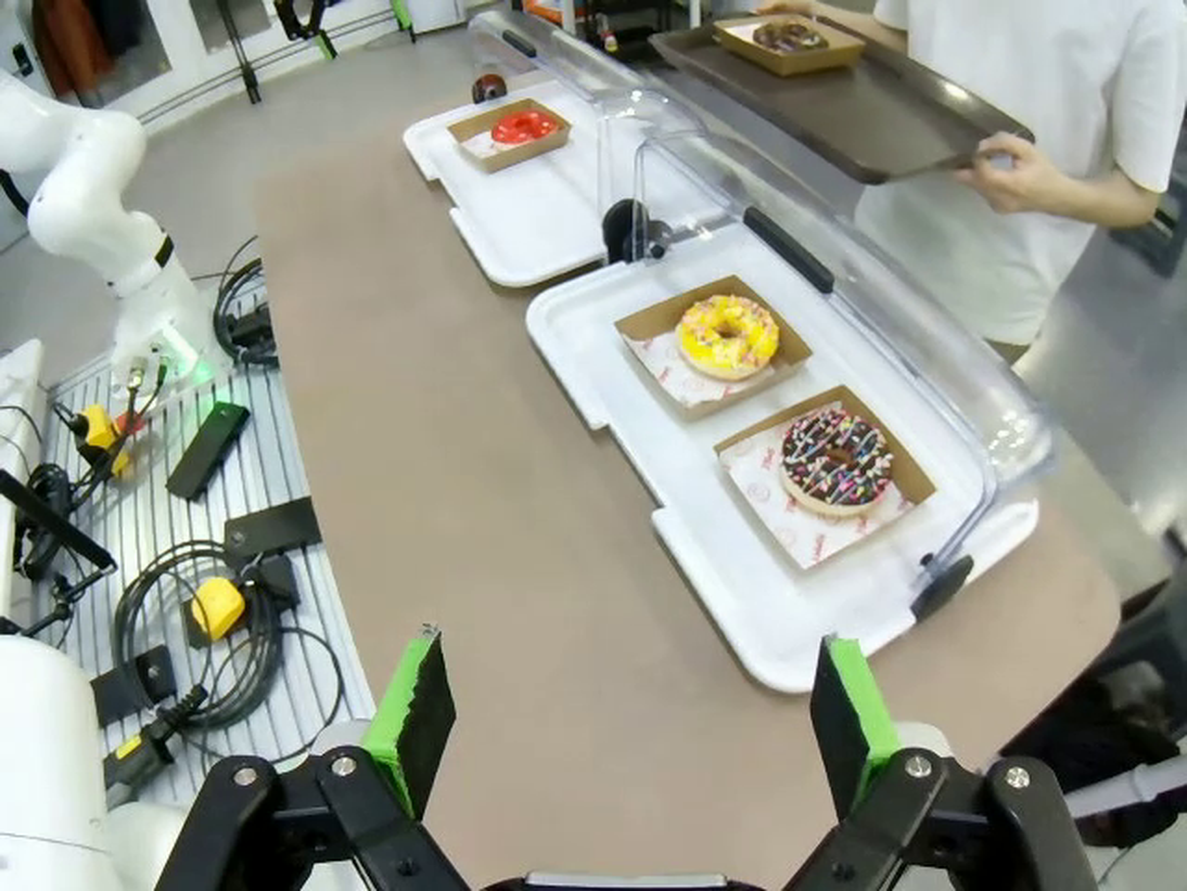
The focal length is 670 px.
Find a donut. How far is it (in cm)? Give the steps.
Location: (727, 335)
Endpoints: (677, 337), (778, 337)
Size in the image = 778 − 677 = 101 px
Actual size ≈ 9.3 cm
Depth = focal length × actual size / size in the image = 670 × 9.3 / 101 = 61.7 cm
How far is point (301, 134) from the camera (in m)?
2.823
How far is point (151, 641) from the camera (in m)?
0.660
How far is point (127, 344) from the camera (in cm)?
81.4
